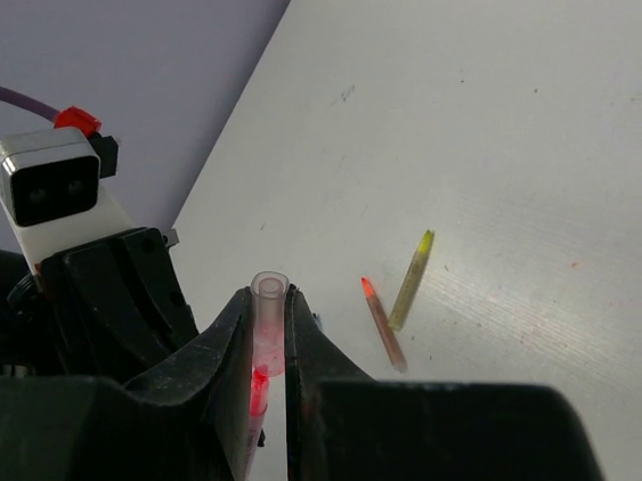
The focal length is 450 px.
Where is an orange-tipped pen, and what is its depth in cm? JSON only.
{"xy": [387, 335], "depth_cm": 44.7}
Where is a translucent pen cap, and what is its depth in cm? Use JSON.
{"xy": [270, 286], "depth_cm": 14.5}
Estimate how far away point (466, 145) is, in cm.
46.7
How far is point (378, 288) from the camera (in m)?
0.481
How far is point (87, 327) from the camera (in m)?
0.222
